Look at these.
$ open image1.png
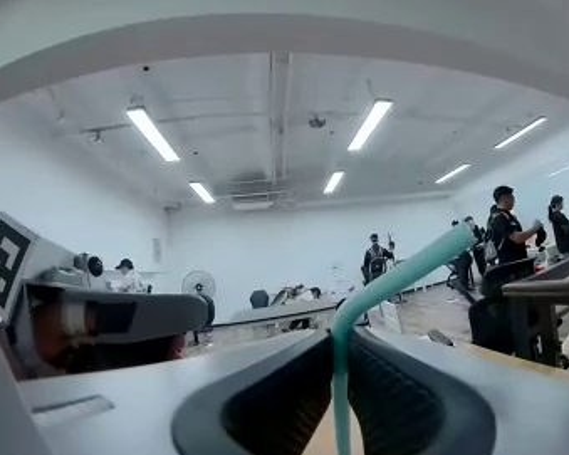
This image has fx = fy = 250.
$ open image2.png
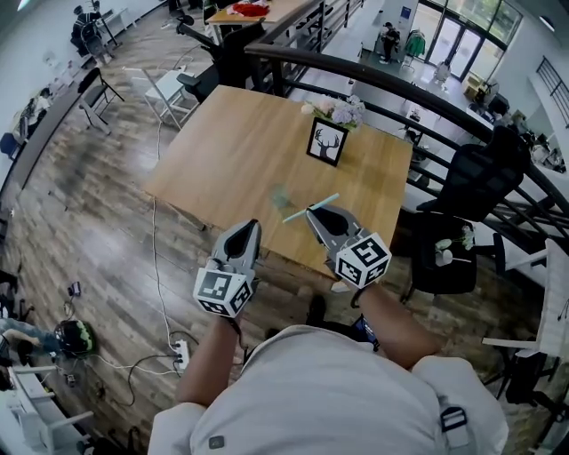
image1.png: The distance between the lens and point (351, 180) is 5.73 m.
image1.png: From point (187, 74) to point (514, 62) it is 3.07 m.
